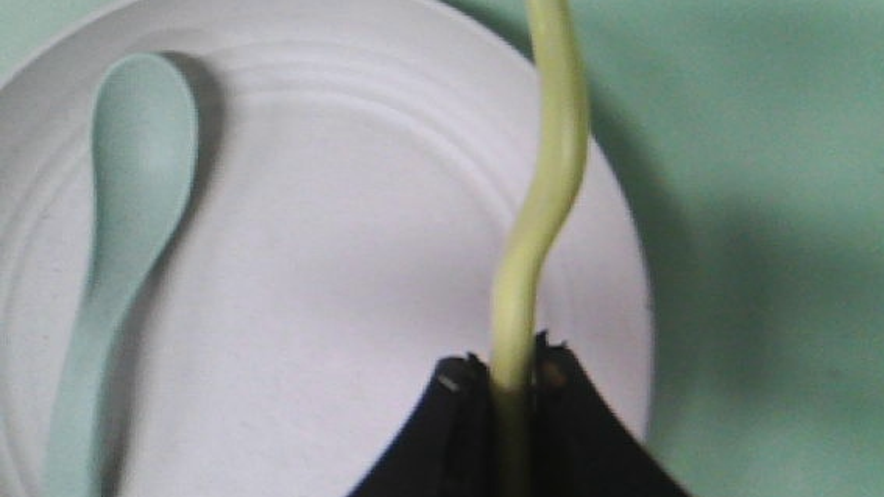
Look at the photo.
[request] The green tray at [788, 81] right of the gripper? Answer yes or no.
[reply] yes
[request] My fingers vs the pale green spoon at [144, 139]: how far apart, left to right? No need to be exact.
[reply] 4 inches to the left
[request] Compute the distance between the fingertips and the plate at [368, 119]. No need to be exact.
[reply] approx. 6 inches
[request] How far is the green tray at [788, 81] from me, looking through this camera? No need to be exact.
[reply] approx. 10 inches
[request] How much further along its pointing direction must the tool tip go to reach the level of the pale green spoon at [144, 139]? No need to be exact.
[reply] approx. 5 inches
